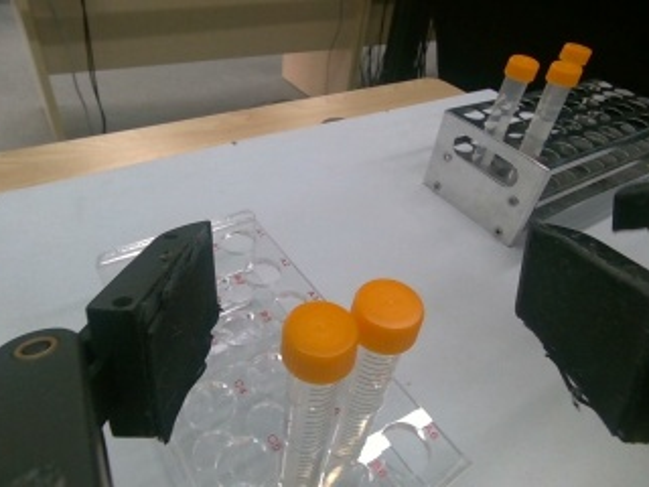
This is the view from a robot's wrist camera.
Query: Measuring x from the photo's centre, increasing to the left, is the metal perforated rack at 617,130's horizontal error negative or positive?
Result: negative
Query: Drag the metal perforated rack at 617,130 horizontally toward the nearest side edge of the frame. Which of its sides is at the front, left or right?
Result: right
